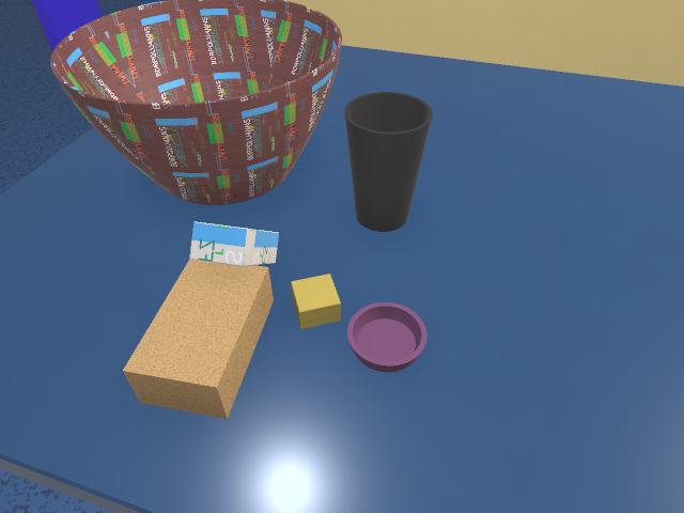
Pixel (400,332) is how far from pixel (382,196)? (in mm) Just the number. 125
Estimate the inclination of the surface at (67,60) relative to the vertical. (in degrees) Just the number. 9
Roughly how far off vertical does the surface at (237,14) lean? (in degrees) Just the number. 12
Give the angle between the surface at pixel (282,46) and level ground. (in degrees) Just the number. 70
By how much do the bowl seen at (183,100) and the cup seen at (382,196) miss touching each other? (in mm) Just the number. 28
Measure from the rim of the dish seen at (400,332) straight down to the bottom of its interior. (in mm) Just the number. 12
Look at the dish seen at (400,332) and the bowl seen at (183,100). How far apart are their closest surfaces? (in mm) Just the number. 163
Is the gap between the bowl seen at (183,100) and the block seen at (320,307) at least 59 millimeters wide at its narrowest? yes
